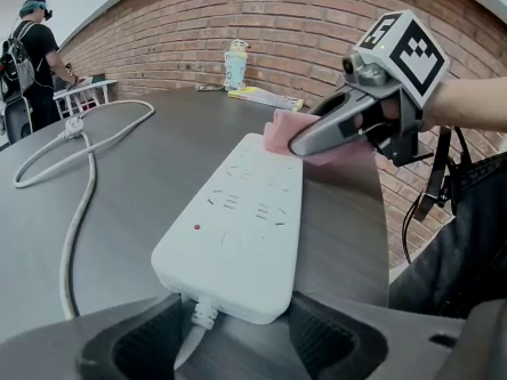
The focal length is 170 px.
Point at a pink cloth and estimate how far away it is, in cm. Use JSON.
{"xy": [287, 124], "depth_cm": 17.9}
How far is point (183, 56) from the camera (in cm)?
79.5
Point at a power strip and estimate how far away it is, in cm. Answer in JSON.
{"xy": [228, 250], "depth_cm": 10.1}
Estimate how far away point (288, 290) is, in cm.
10.4
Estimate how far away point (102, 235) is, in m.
0.13
